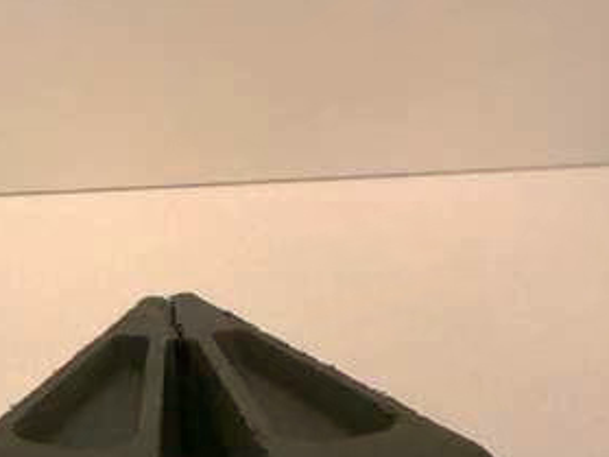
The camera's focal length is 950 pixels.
Compute the depth of the spot at (380, 318) in camera coordinates.
Approximately 67.9cm
Compute the depth of the spot at (389, 112) in camera coordinates.
Approximately 75.9cm
Compute the depth of the spot at (356, 77) in camera coordinates.
Approximately 72.9cm
Compute the depth of the spot at (572, 165) in camera coordinates.
Approximately 85.0cm
Compute the depth of the spot at (420, 138) in camera coordinates.
Approximately 78.5cm
Compute the depth of the spot at (84, 213) in camera coordinates.
Approximately 70.3cm
How far would I have to move to get from the spot at (514, 66) to the spot at (420, 138) in a straight line?
Approximately 8.8cm
In the actual world, the spot at (572, 165) is how far from the spot at (380, 318)?
Approximately 26.7cm
